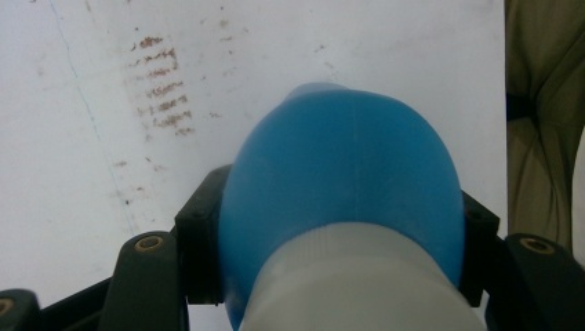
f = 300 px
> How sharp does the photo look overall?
The photo looks slightly soft, without crisp fine detail.
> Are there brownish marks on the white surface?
Yes, there are brownish marks on the white surface.
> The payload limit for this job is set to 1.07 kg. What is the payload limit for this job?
1.07 kg
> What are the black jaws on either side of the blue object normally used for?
Gripping and holding objects
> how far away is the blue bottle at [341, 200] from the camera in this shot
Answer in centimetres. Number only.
7.1
